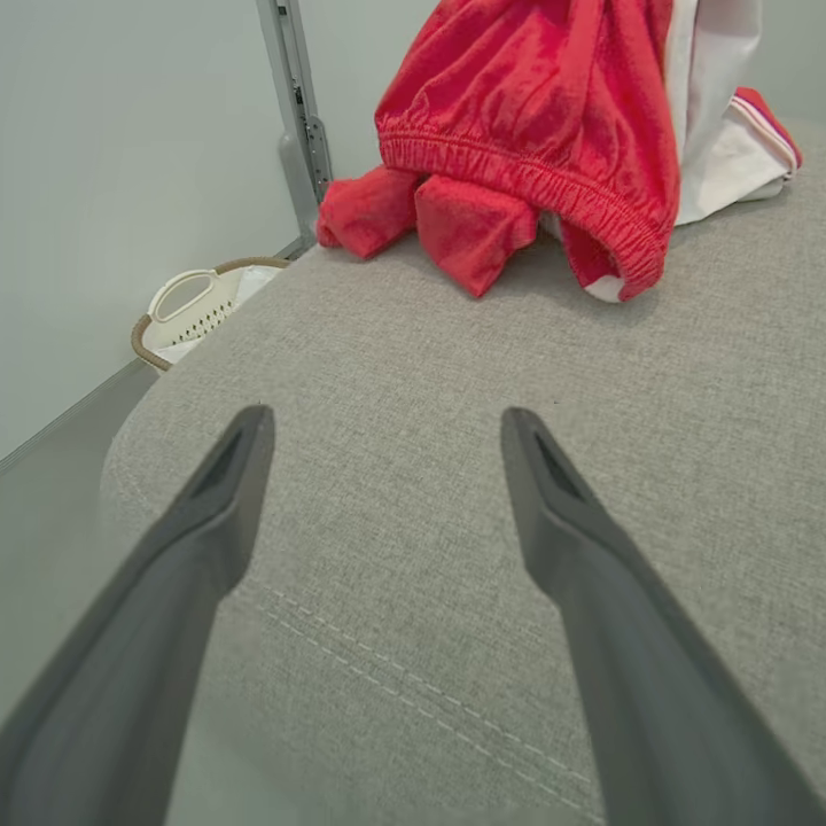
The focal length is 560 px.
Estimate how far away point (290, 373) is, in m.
0.26
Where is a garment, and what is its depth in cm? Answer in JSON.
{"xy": [531, 130], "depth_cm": 23.4}
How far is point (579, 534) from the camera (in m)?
0.08
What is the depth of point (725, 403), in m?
0.20
